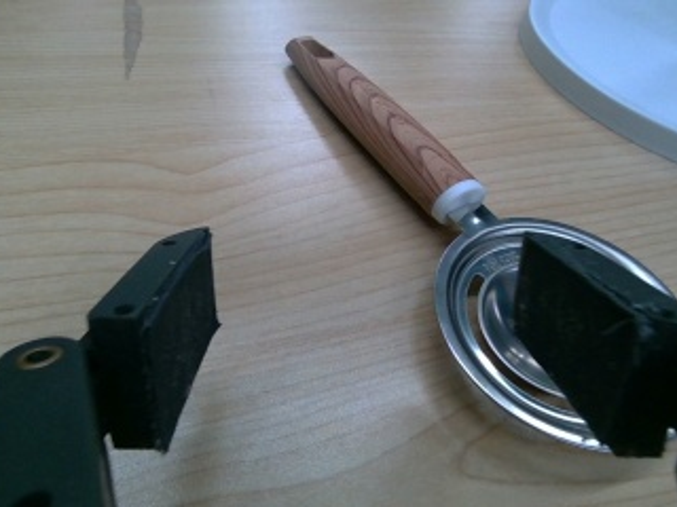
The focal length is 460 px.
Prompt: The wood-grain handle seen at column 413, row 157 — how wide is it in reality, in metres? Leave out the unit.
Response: 0.018

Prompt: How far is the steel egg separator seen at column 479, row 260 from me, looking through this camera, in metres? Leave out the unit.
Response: 0.141

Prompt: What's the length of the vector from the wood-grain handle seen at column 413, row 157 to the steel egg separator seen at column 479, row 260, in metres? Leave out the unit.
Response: 0.042

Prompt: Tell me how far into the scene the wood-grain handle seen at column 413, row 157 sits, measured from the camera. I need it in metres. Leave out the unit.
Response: 0.157

